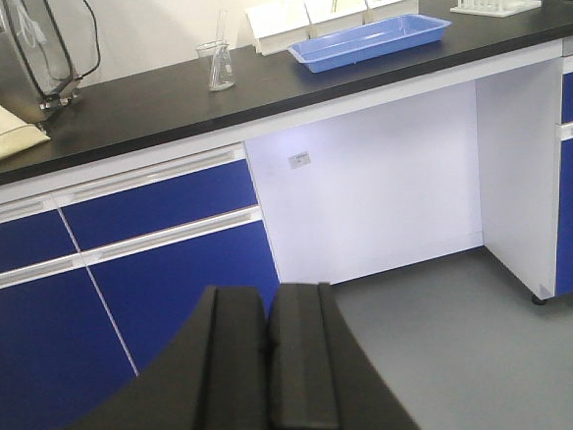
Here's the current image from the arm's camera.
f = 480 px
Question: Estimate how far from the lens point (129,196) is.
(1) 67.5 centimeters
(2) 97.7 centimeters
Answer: 2

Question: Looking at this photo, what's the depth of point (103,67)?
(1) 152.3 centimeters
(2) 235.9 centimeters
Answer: 1

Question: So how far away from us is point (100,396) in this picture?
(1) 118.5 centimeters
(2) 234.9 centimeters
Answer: 1

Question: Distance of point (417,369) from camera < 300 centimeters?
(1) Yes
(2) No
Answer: 1

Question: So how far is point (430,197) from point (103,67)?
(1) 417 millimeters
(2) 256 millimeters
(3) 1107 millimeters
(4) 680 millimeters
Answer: 3

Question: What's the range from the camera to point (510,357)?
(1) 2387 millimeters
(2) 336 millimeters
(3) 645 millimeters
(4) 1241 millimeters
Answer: 4

